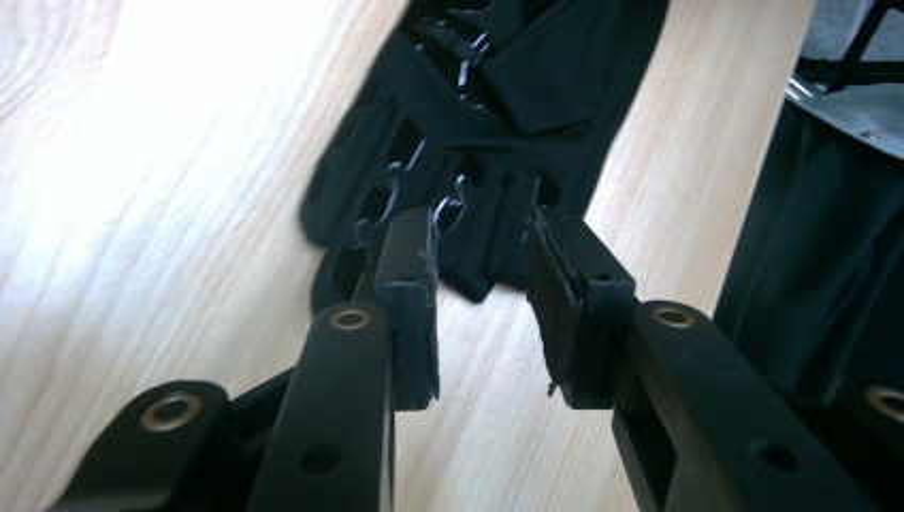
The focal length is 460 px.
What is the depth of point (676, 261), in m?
0.199
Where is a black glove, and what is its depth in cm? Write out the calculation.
Pixel: (476, 135)
Edges: (359, 99), (591, 196)
Size in the image = √((591 - 359)² + (196 - 99)²) = 251 px
Real size ≈ 9.5 cm
Depth = focal length · real size / size in the image = 460 · 9.5 / 251 = 17.4 cm
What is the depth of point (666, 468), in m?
0.068
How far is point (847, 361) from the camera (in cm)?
22.1
